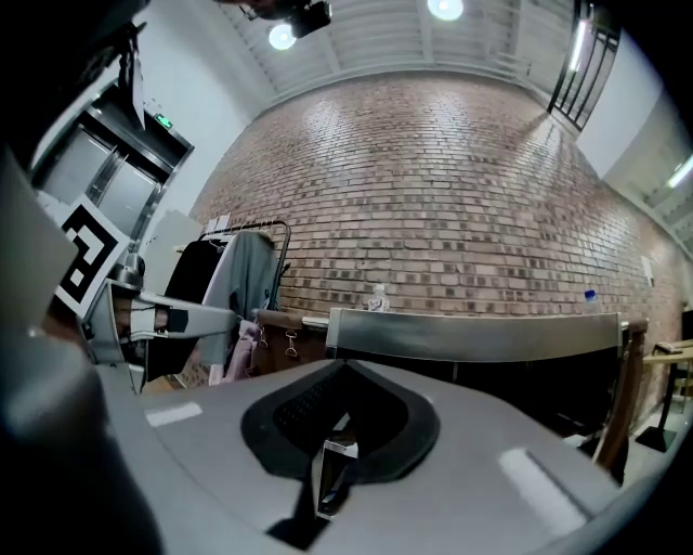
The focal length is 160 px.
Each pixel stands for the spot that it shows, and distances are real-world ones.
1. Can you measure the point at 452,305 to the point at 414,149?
112.9cm
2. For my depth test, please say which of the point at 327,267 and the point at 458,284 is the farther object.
the point at 327,267
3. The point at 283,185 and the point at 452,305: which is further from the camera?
the point at 283,185
